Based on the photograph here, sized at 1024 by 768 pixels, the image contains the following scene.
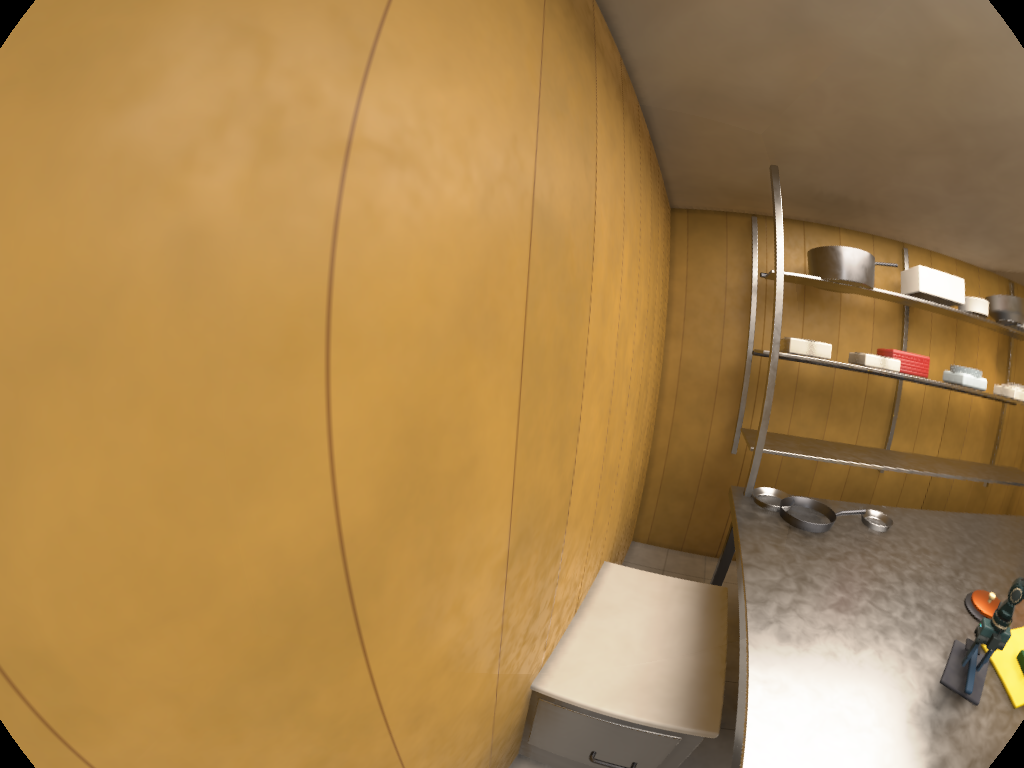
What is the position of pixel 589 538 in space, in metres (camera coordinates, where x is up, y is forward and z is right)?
(-0.465, 1.029, 0.233)

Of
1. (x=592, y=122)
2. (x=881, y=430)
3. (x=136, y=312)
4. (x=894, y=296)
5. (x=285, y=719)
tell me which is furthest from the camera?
(x=881, y=430)

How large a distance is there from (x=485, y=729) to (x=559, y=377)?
0.780 meters

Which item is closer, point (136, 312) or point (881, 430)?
point (136, 312)

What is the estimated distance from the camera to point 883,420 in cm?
158.2

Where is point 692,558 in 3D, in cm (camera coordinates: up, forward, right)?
(-128.0, 227.5, 132.4)

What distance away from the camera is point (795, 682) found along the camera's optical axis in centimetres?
43.2

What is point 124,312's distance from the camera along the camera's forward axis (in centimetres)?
9.9

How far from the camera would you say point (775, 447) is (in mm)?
1443

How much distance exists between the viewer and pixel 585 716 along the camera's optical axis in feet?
2.418

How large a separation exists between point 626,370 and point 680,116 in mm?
1064

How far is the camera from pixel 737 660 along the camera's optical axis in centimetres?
127.3

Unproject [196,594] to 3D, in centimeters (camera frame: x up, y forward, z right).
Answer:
(-12.2, 13.3, -18.3)

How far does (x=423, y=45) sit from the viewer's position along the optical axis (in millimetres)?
217

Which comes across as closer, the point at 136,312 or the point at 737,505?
the point at 136,312

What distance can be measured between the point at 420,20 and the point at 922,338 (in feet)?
10.161

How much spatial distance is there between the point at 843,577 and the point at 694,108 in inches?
68.24

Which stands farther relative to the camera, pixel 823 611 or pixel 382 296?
pixel 823 611

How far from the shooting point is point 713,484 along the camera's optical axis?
2.241 metres

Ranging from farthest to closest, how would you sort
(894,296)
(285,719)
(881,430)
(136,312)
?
(881,430) → (894,296) → (285,719) → (136,312)

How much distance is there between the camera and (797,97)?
0.711 metres

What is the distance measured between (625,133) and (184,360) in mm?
1140

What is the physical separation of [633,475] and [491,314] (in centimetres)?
159.7
